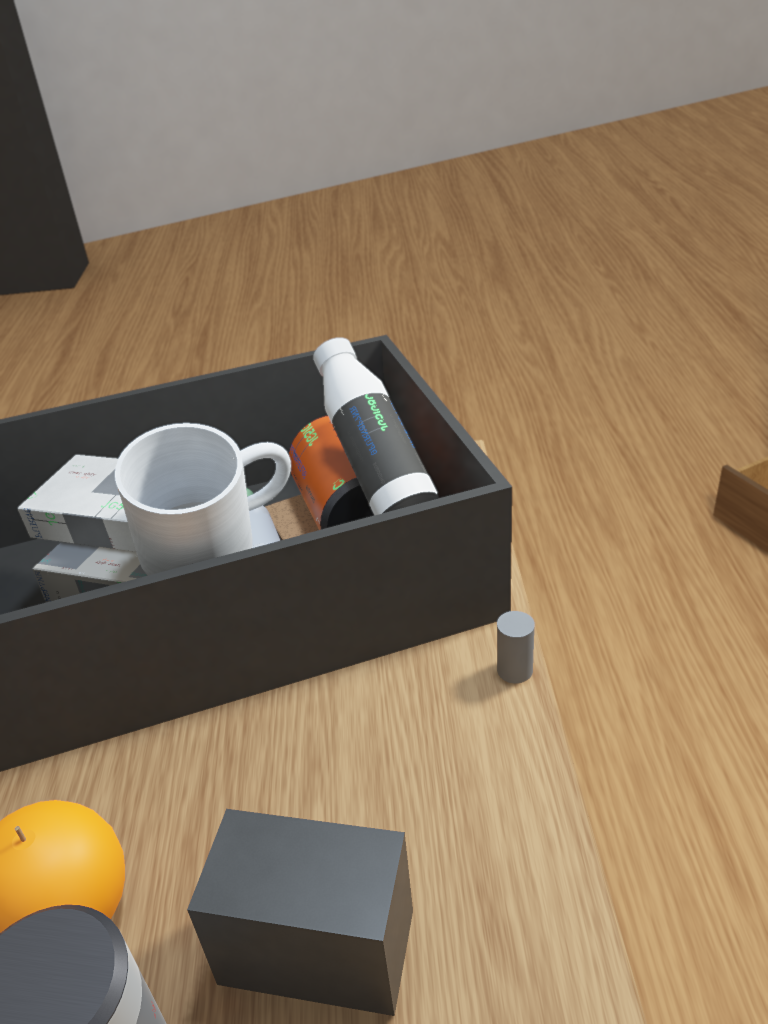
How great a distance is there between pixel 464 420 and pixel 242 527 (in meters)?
1.54

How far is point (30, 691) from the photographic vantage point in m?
0.55

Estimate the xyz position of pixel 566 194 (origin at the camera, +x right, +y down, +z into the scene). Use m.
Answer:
(0.698, -1.215, 3.339)

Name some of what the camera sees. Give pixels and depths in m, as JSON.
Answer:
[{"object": "mug", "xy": [191, 481], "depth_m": 0.608}, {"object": "cylinder", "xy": [515, 646], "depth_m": 0.579}]

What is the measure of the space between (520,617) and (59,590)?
1.063ft

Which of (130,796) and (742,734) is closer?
(130,796)

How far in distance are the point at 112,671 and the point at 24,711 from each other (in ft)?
0.20

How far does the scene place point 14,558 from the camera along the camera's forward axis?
0.75m

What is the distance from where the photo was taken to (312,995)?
1.437 feet

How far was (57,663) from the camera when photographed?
540mm

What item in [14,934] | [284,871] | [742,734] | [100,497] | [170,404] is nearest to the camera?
[14,934]

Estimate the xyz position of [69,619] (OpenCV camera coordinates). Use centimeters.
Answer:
(-18.9, 6.5, 52.5)

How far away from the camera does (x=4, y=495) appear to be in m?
0.74

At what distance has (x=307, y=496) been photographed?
0.68 metres

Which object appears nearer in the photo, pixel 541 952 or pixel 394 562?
pixel 541 952

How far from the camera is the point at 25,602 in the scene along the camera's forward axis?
2.312 feet

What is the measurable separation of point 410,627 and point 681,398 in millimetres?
1641

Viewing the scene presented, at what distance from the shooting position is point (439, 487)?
716 millimetres
